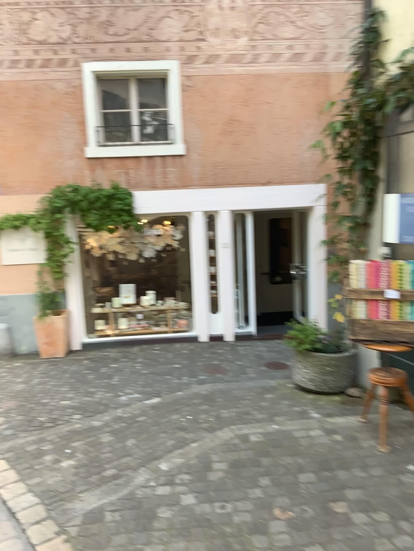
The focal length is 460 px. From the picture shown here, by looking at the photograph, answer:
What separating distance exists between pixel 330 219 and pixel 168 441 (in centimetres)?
285

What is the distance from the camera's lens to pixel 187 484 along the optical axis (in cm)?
275

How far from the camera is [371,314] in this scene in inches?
120

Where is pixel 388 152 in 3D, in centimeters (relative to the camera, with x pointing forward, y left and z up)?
(414, -162, 109)

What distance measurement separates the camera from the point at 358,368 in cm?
442

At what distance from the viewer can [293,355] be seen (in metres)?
4.72

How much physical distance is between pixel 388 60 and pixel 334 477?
3.51 metres

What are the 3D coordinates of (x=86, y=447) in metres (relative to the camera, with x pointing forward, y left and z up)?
(3.47, 0.92, -1.31)

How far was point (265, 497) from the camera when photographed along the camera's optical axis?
2582 mm

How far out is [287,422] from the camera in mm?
3652

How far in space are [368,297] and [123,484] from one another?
6.45ft

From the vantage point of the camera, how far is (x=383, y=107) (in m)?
4.12

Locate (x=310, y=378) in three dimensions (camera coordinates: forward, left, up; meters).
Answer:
(4.57, -1.02, -1.04)

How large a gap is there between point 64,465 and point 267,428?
1.48m

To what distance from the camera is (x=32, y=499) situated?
277 cm

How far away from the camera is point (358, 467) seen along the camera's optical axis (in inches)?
111

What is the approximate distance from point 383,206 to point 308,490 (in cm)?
266
